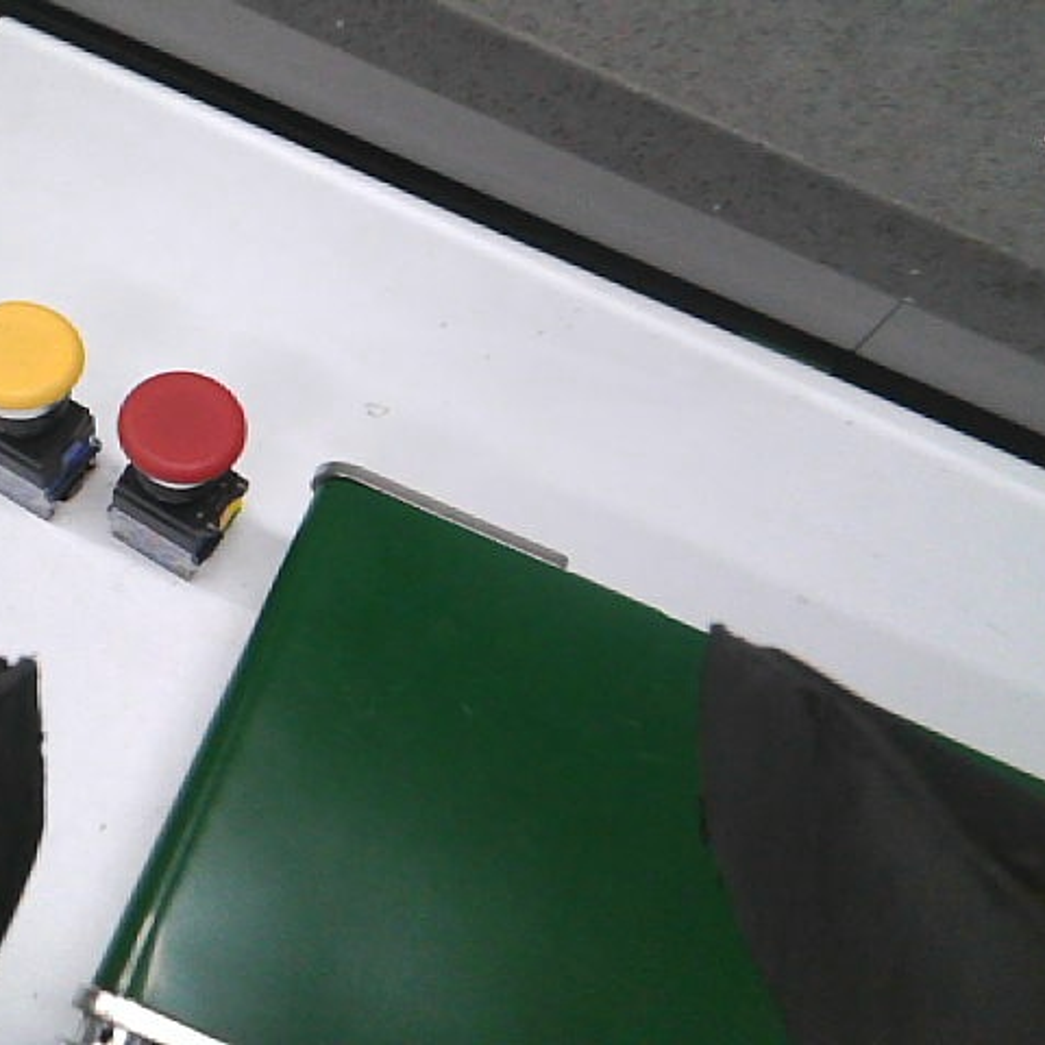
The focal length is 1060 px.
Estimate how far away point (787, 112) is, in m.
0.409
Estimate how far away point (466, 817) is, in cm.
28.4
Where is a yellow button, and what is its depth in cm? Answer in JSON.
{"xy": [16, 353], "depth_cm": 31.6}
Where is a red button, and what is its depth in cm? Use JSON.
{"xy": [181, 425], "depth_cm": 31.5}
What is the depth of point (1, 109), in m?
0.459
